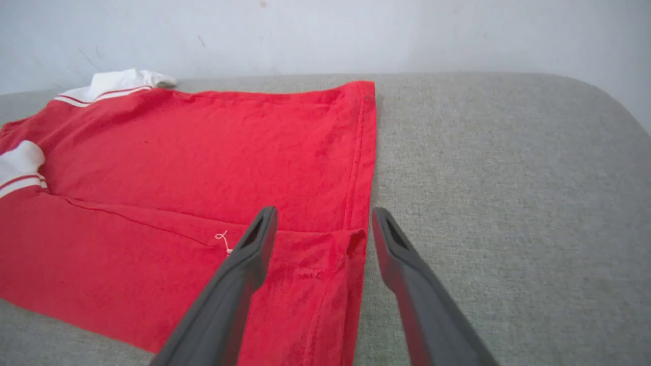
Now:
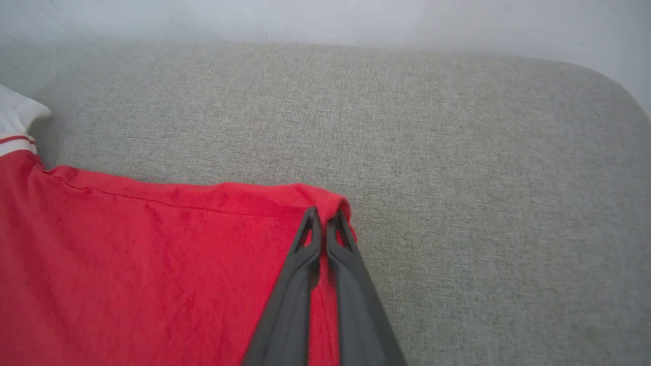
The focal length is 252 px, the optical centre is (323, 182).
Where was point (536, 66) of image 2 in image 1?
[516, 76]
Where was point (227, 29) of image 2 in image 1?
[246, 71]
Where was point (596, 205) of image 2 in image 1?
[588, 176]
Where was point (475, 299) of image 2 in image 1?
[483, 255]
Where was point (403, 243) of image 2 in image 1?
[410, 212]
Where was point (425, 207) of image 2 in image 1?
[428, 183]
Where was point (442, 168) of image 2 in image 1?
[440, 152]
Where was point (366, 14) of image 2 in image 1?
[364, 50]
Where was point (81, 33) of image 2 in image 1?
hidden
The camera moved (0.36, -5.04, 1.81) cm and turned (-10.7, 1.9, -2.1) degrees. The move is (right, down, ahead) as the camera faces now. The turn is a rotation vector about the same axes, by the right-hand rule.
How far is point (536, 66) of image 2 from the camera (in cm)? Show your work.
Match in image 1: (516, 76)
Lens distortion: too large to triangulate
Depth ≈ 25.6 cm
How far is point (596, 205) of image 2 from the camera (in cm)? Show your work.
Match in image 1: (588, 176)
Lens distortion: too large to triangulate
Depth ≈ 17.6 cm
